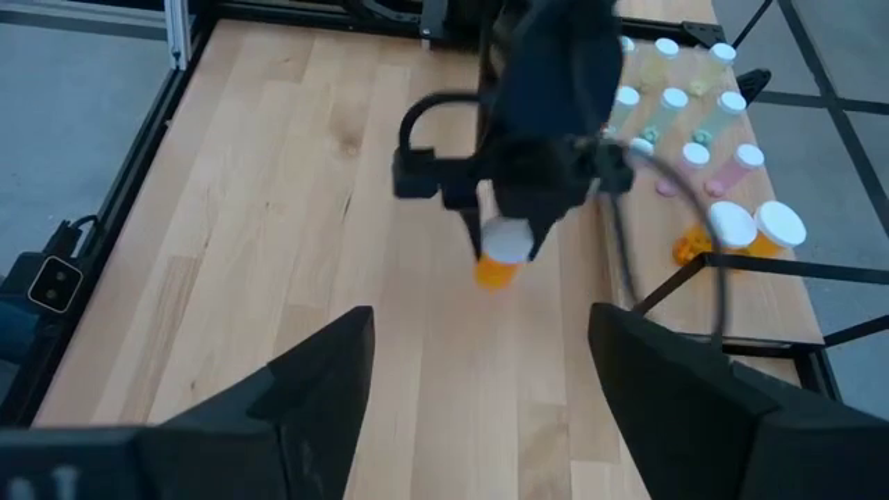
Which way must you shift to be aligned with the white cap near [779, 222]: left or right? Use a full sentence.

Relative to the end effector, the white cap near [779, 222] falls on the right.

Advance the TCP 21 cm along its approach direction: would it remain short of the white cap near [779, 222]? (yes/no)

Yes

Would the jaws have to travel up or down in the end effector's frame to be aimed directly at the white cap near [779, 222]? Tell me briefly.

Shift down.

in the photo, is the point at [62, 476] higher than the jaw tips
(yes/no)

No.

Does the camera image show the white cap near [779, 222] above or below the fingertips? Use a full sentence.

The white cap near [779, 222] appears above the fingertips in the camera image.

